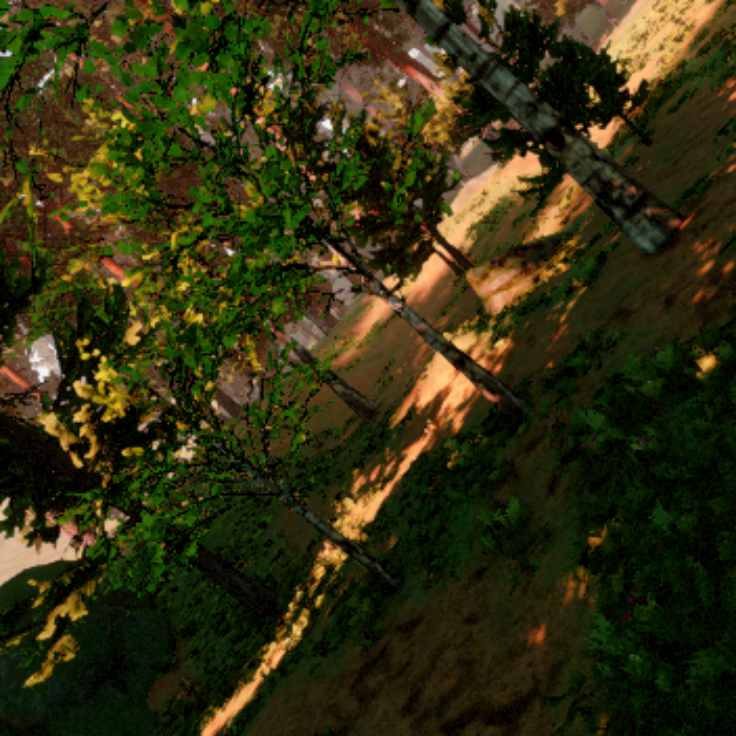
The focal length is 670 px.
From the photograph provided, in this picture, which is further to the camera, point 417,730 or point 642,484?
point 417,730

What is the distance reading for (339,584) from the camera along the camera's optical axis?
12257 millimetres

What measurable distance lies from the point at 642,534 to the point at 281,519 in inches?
554

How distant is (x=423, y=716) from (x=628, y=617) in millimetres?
3012

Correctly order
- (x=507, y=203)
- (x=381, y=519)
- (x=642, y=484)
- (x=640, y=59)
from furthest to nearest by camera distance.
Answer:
(x=507, y=203) → (x=640, y=59) → (x=381, y=519) → (x=642, y=484)

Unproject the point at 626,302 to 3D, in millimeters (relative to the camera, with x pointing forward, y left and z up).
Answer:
(10007, -4000, 993)

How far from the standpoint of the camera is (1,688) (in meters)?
16.5

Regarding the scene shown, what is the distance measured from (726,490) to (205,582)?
15880 mm

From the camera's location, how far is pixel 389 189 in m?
10.4

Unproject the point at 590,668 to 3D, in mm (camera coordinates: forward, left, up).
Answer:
(5245, -1846, -2481)

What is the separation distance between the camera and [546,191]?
15.3 m

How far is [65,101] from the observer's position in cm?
4173

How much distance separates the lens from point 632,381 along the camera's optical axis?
24.7ft

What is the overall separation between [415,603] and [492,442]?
2.87m

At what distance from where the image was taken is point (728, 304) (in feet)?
24.0

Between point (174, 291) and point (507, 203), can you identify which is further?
point (507, 203)

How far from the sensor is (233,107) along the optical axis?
33.8 feet

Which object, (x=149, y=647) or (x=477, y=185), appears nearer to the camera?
(x=149, y=647)

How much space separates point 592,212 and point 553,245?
52.1 inches

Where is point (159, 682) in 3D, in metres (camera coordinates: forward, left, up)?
(16.39, 4.96, -7.66)

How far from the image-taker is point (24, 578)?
744 inches

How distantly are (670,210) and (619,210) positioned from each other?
0.79 m

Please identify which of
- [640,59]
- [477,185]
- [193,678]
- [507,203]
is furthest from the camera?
[477,185]
